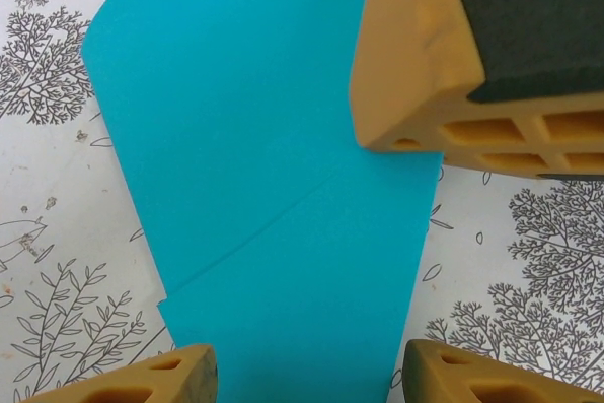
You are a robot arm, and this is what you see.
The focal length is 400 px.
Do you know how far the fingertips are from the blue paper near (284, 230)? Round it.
Around 4 centimeters.
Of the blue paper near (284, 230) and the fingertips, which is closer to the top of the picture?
The blue paper near (284, 230).
